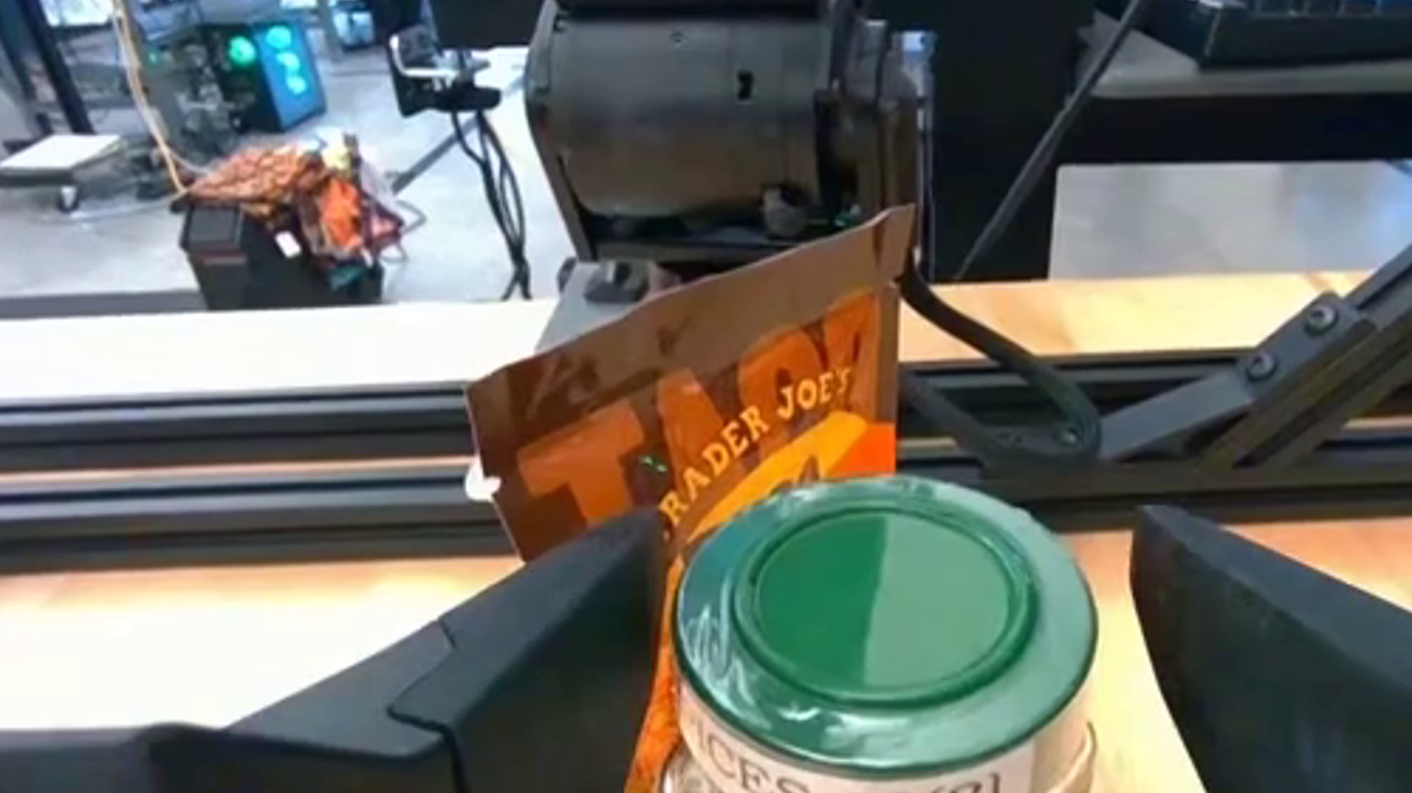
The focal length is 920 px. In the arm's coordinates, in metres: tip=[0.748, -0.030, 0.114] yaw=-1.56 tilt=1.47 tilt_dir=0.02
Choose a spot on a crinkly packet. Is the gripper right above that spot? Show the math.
Crinkly packet: at (707, 464)
Going straight down, the gripper lands at: (896, 560)
Gap right in the image ≈ -0.025 m
Gap up in the image ≈ 0.027 m
Image right, in the arm's axes = (cos(yaw), sin(yaw)) = (cos(-1.56), sin(-1.56)) = (0.011, -1.000)
Image up, in the arm's axes = (-sin(yaw), cos(yaw)) = (1.000, 0.011)
Move = gap right * image right + gap up * image up = -0.025 * (0.011, -1.000) + 0.027 * (1.000, 0.011) = (0.027, 0.025) m
New position = tip + move = (0.748, -0.030) + (0.027, 0.025) = (0.775, -0.005) m
Length of the move = sqrt(0.027^2 + 0.025^2) = 0.037 m
Lined up (within 0.02 m)? 0.037 >= 0.02, so no
